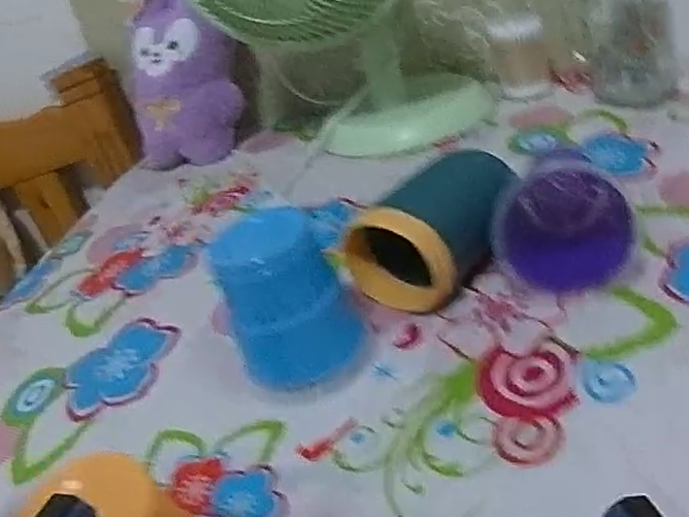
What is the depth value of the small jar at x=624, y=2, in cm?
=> approx. 44.7 centimetres
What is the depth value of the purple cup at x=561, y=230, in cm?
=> approx. 32.4 centimetres
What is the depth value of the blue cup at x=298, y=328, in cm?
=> approx. 30.0 centimetres
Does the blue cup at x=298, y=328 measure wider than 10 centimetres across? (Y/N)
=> N
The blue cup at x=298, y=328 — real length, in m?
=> approx. 0.090 metres
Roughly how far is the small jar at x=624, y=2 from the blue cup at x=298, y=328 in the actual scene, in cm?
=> approx. 40.2 centimetres
